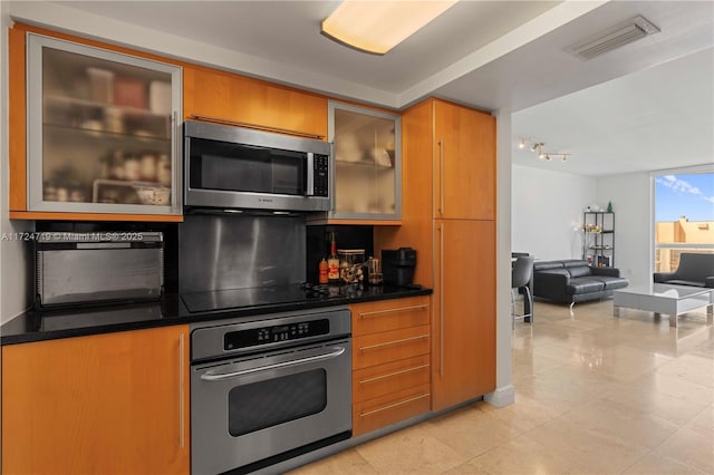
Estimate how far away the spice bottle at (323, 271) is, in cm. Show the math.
Endpoints: (323, 258), (323, 284)
Physical span ≈ 18.8 cm
Span in the image = 284 - 258 = 26 px
Focal length ≈ 370 px
Distance from the camera = focal length * physical span / span in the image = 370 * 18.8 / 26 = 267.5 cm
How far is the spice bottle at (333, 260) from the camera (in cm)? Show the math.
Endpoints: (333, 232), (333, 281)
Physical span ≈ 35.9 cm
Span in the image = 281 - 232 = 49 px
Distance from the camera = focal length * physical span / span in the image = 370 * 35.9 / 49 = 271.1 cm
